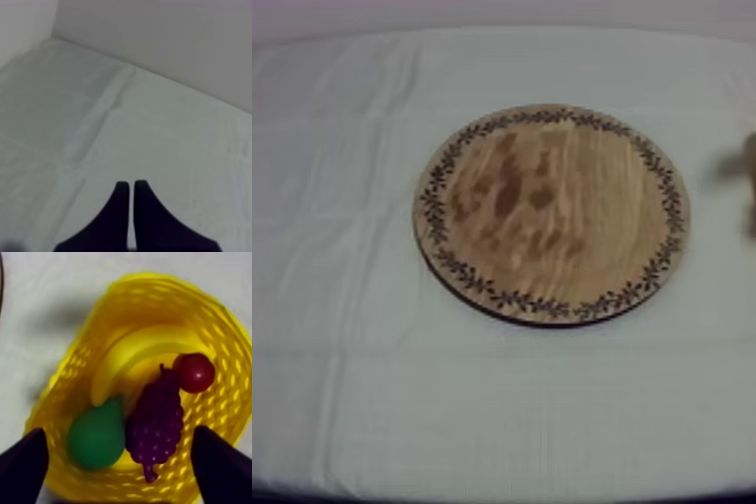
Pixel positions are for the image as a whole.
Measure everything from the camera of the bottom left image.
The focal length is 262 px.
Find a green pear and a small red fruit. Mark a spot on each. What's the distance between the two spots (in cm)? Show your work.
Green pear: pixel (94, 440), depth ~ 24.4 cm
Small red fruit: pixel (194, 372), depth ~ 28.4 cm
Offset across the image ~ 12.4 cm
Depth offset = 28.4 - 24.4 = 4.0 cm
Straight-line distance = sqrt(offset across the image**2 + depth offset**2) = sqrt(12.4**2 + 4.0**2) = 13.0 cm
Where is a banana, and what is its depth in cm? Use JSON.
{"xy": [132, 352], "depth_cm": 27.9}
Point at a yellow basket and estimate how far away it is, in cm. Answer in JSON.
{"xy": [235, 352], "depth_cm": 25.5}
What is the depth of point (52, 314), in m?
0.286
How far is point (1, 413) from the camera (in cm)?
28.5
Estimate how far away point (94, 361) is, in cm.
28.8
